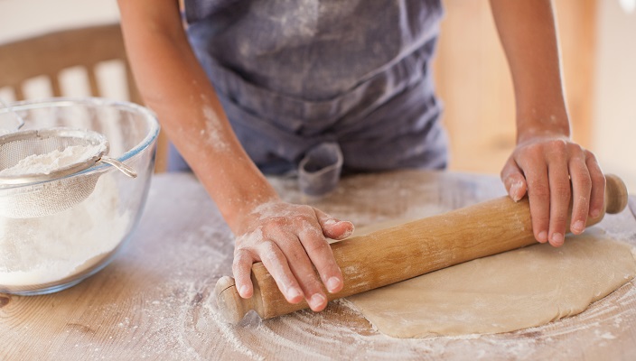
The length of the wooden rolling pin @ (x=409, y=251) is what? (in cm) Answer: 40.0
